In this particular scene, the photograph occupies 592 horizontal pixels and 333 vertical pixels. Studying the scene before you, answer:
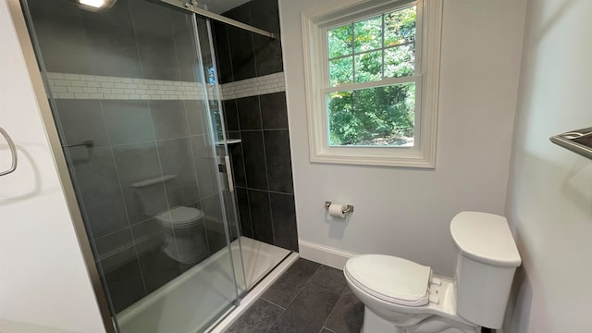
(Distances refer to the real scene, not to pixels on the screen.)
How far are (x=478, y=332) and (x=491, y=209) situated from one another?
2.18 feet

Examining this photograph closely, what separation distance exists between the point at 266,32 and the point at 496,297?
6.99 feet

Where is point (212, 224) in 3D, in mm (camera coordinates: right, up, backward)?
(-689, -476, -1892)

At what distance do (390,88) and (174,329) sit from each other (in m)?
2.16

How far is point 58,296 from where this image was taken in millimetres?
909

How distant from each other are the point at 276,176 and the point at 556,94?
71.1 inches

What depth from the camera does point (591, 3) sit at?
0.52 m

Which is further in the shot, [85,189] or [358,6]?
[358,6]

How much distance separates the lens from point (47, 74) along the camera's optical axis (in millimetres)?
1056

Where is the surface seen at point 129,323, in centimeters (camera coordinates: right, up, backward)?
(-100, -94, -138)

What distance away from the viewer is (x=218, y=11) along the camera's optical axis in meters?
2.14

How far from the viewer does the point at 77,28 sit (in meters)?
1.30

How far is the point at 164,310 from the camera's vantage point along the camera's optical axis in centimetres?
164

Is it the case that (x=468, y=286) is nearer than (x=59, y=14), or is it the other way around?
(x=468, y=286)

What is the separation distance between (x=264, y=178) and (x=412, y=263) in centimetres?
143

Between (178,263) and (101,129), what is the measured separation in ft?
3.73

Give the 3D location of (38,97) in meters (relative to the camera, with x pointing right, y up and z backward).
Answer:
(-0.93, 0.25, -0.83)

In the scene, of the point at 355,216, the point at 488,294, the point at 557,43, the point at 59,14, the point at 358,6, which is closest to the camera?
the point at 557,43

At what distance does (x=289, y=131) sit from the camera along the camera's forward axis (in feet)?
6.51

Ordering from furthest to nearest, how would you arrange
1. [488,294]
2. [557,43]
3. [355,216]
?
[355,216] → [488,294] → [557,43]

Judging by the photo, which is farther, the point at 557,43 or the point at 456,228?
the point at 456,228

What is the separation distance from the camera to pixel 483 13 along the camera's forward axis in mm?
1182

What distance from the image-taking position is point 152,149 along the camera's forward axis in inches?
64.8
